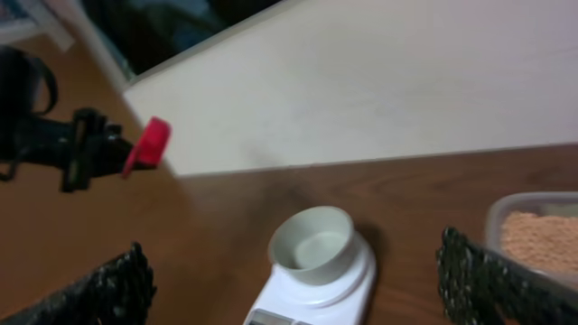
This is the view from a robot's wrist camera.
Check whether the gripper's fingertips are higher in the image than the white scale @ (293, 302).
yes
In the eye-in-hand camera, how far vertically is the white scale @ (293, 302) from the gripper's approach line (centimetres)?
down 26.5 centimetres
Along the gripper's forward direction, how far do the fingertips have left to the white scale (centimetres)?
approx. 20.6 centimetres
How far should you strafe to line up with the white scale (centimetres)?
right 0.9 centimetres
